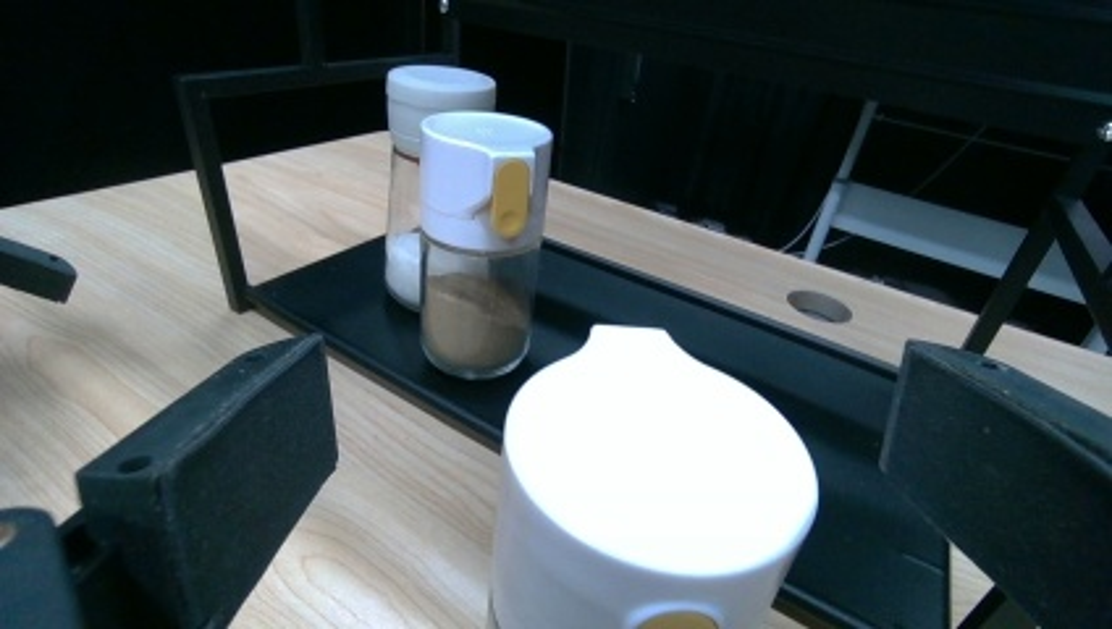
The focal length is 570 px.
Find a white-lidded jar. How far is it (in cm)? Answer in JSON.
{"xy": [643, 512], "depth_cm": 9.3}
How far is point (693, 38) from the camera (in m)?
0.328
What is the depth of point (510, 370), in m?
0.307
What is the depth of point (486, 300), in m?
0.275
